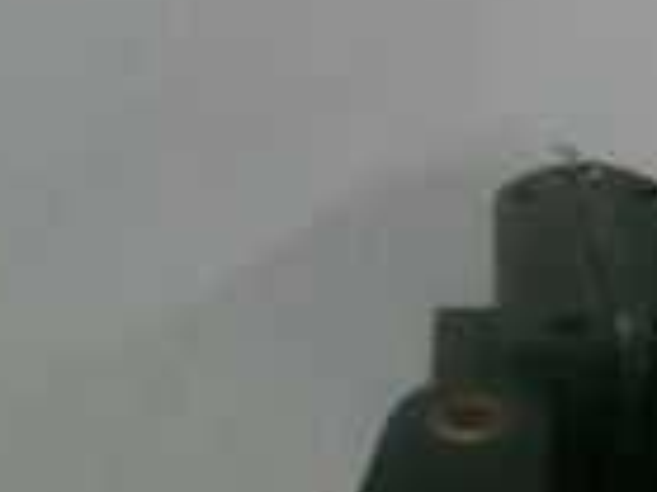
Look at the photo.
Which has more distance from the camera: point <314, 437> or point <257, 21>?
Point <257, 21>

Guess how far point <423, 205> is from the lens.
10.9 cm

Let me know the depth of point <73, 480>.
10.8 cm

